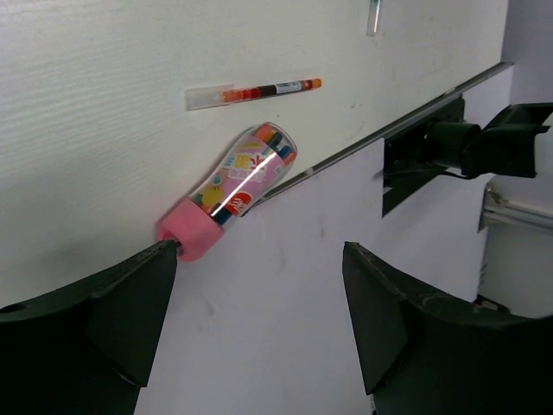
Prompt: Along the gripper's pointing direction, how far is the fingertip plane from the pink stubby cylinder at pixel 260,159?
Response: 0.122 m forward.

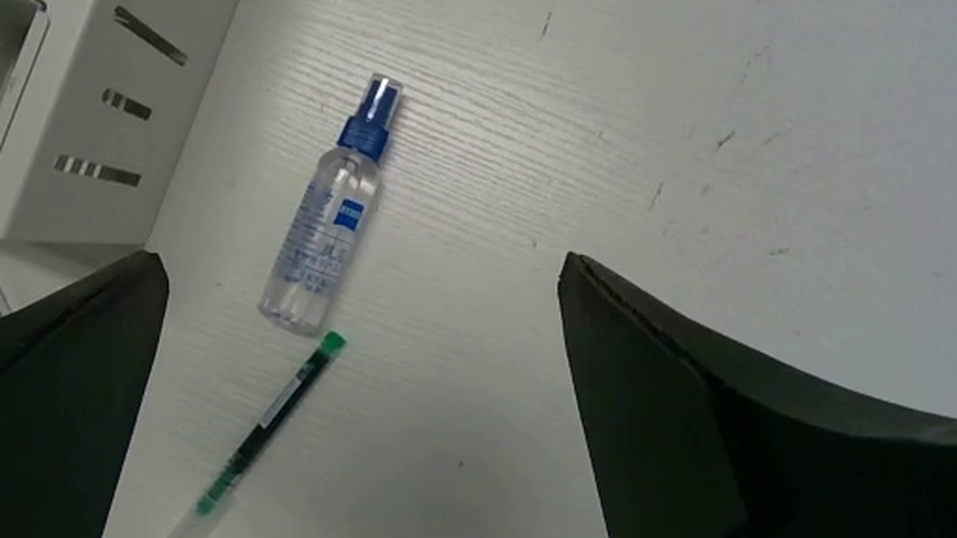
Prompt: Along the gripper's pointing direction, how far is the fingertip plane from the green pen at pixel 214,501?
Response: 0.028 m forward.

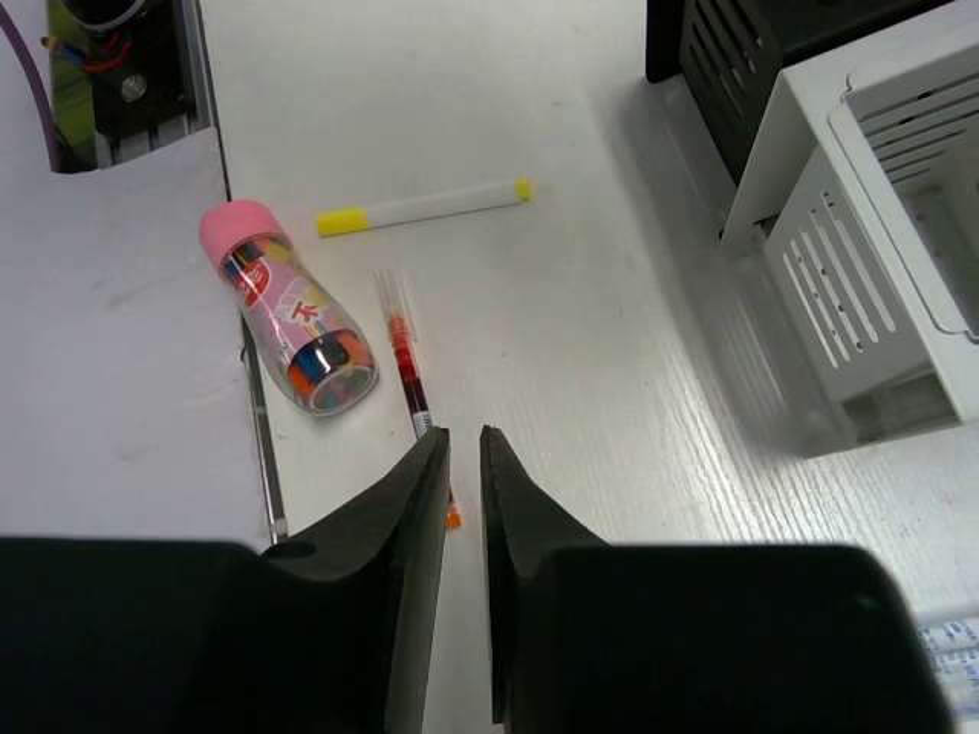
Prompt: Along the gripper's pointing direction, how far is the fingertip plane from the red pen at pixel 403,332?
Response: 0.134 m forward.

